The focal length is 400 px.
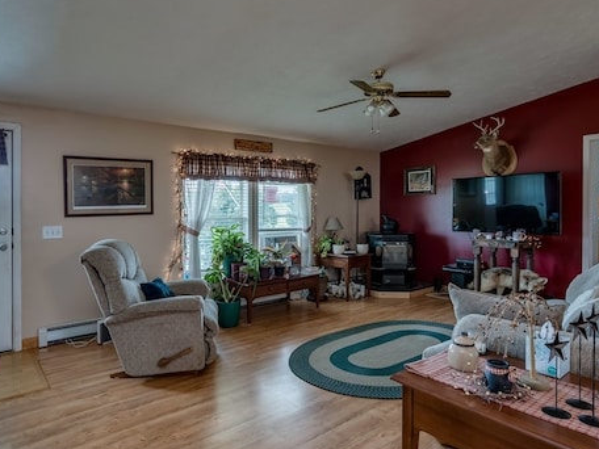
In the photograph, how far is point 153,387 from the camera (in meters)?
2.98

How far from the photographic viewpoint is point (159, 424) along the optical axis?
2.49 meters

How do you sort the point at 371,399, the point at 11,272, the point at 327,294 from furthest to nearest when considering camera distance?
the point at 327,294
the point at 11,272
the point at 371,399

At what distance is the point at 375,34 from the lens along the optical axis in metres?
3.06

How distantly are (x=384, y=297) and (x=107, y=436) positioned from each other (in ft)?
14.0

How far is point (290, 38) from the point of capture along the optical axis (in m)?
2.98

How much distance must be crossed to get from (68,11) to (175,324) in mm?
2328

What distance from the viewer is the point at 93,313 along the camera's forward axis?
13.3 feet

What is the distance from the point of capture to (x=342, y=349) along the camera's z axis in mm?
3788

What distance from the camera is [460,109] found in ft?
17.2

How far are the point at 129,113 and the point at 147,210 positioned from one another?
3.52 ft

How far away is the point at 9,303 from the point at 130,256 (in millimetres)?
1183

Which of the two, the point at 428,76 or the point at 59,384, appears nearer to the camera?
the point at 59,384

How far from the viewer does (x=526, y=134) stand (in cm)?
531

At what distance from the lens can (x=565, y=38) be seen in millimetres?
3632

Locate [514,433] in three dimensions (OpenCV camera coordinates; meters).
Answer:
(0.72, 0.71, 1.43)

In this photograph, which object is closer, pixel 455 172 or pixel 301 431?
pixel 301 431

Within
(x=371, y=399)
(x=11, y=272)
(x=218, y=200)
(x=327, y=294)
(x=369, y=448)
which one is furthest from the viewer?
(x=327, y=294)

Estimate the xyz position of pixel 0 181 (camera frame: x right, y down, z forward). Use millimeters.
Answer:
(-2768, -395, 3474)

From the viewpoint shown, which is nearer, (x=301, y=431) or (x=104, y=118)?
(x=301, y=431)

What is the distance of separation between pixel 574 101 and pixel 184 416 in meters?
5.38

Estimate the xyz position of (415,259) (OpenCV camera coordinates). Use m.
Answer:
(1.88, 0.56, 6.66)

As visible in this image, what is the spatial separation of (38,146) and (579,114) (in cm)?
598
